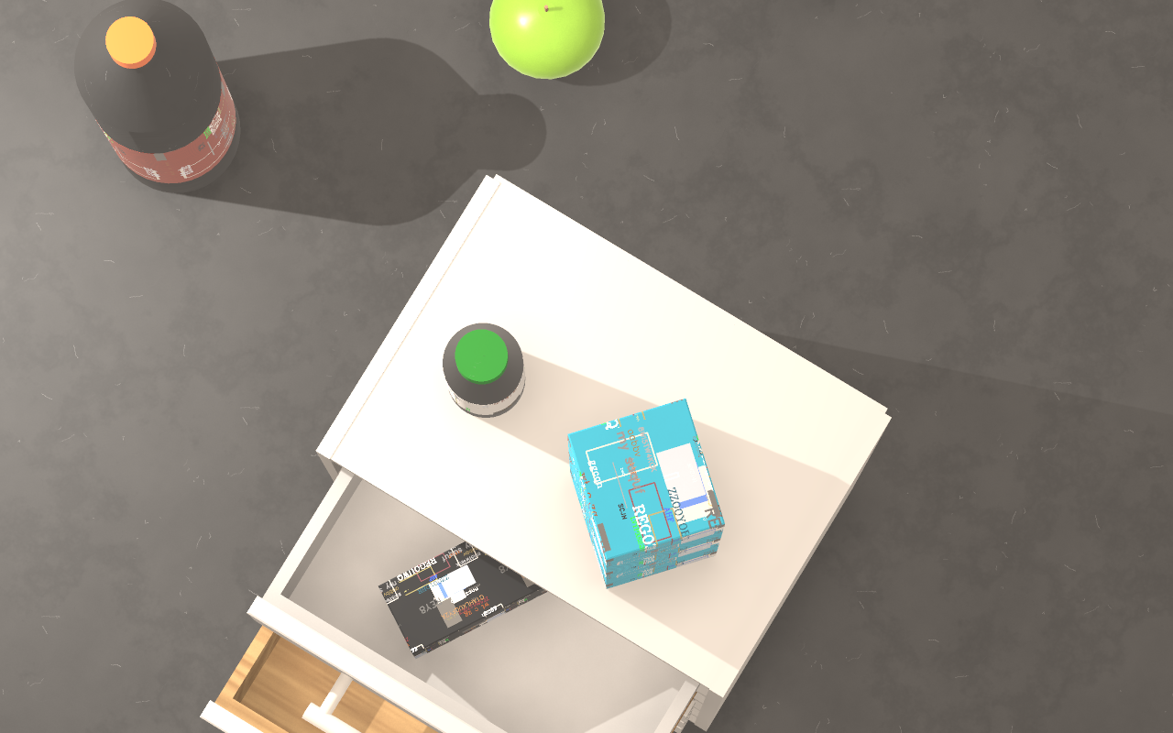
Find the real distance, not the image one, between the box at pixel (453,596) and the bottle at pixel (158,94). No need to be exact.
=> Looks like 0.4 m.
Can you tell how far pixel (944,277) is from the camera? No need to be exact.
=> It's about 3.1 m away.
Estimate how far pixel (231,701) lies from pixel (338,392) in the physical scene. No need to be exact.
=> About 0.4 m.
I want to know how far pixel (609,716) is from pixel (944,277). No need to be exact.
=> About 0.5 m.
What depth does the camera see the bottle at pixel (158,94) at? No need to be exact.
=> The camera is 2.8 m from the bottle at pixel (158,94).
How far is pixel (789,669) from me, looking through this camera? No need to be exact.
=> The depth is 3.0 m.
